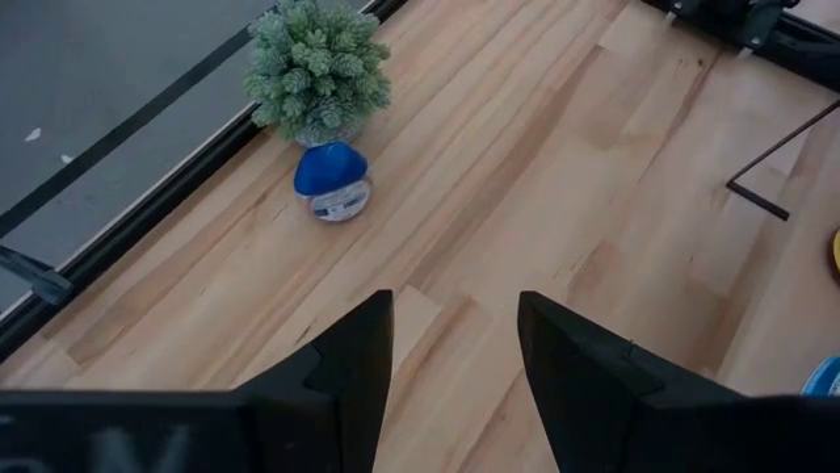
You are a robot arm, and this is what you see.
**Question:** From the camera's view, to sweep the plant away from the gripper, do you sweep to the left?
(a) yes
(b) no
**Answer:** a

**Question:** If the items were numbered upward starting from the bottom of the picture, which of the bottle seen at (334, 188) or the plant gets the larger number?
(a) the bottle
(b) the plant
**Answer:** b

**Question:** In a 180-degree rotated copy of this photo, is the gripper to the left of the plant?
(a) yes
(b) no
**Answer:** a

